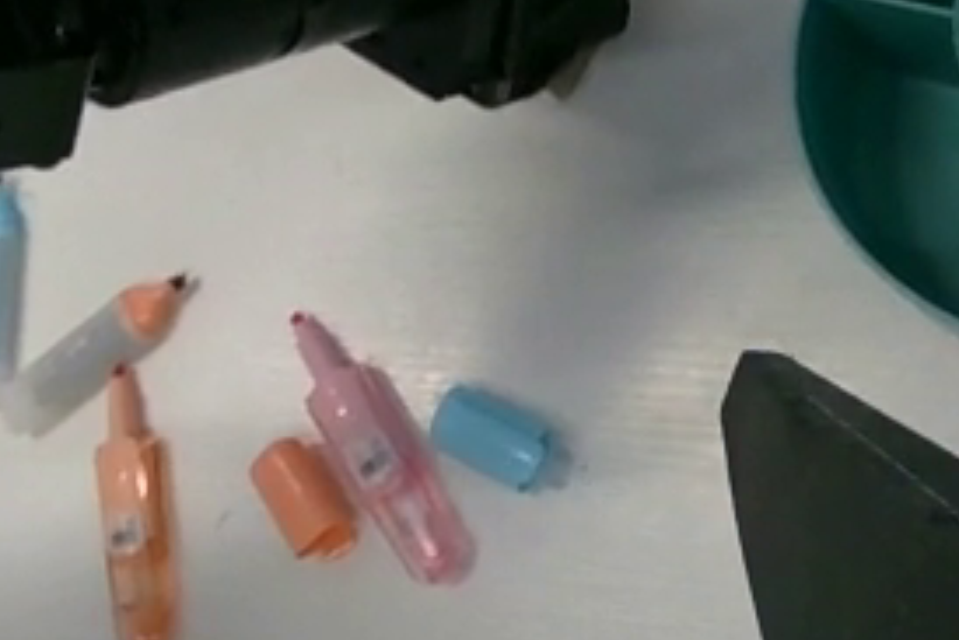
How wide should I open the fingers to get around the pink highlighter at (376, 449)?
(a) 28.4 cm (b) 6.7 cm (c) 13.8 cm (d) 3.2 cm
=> (d) 3.2 cm
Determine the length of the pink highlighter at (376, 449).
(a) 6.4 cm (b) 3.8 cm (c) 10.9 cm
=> (c) 10.9 cm
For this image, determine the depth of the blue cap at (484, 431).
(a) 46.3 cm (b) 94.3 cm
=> (a) 46.3 cm
